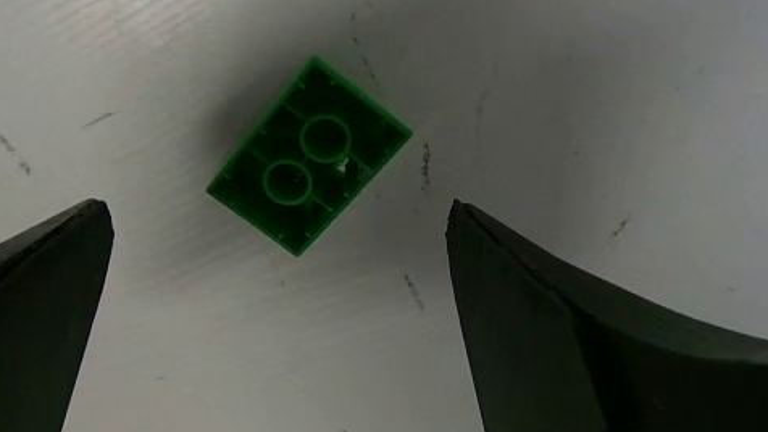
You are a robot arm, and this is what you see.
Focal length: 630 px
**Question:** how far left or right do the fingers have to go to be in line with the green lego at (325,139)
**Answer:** 11mm right

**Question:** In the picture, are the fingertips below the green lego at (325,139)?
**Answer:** yes

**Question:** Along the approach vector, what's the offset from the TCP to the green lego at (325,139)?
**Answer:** 24mm

